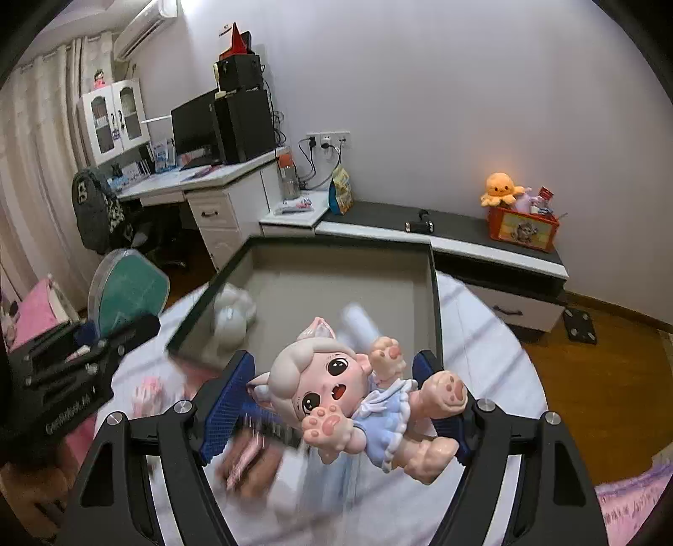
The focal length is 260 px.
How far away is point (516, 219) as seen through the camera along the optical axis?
2.912ft

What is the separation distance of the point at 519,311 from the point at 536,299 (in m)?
0.102

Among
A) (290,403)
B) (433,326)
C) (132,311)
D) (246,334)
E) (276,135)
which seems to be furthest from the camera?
(276,135)

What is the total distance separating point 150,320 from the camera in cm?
14.3

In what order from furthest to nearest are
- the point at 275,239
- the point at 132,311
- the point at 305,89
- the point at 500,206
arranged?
1. the point at 305,89
2. the point at 500,206
3. the point at 275,239
4. the point at 132,311

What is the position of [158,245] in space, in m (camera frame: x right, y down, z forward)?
(-1.225, -0.298, 1.521)

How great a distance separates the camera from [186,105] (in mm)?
1152

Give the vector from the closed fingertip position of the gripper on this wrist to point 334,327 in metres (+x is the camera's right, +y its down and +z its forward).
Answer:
(0.002, 0.012, 0.185)

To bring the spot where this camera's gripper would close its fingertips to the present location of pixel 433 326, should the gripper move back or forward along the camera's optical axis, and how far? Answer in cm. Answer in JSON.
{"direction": "forward", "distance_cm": 12.3}

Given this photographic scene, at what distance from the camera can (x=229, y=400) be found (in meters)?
0.085

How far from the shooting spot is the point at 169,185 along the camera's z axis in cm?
113.0

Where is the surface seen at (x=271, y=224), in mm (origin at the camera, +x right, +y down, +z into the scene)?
(-295, -312, 1232)

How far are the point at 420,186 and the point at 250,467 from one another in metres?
1.332

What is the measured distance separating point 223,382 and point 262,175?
1.302 metres

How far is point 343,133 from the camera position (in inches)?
45.99

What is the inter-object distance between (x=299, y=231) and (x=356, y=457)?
1098 mm

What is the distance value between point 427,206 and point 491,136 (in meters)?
0.518

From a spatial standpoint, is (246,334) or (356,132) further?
(356,132)

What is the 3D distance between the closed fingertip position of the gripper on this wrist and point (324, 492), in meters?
0.119

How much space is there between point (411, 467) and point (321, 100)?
1.444 metres

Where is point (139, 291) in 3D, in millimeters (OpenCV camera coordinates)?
(-128, 2, 139)

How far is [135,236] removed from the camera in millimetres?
1400

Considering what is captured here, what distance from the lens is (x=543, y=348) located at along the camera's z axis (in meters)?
0.958

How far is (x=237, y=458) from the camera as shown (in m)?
0.171

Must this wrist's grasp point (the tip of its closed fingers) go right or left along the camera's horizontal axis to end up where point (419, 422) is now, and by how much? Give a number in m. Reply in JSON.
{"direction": "right", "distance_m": 0.029}

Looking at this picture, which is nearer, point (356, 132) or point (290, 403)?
point (290, 403)

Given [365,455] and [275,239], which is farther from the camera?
[275,239]
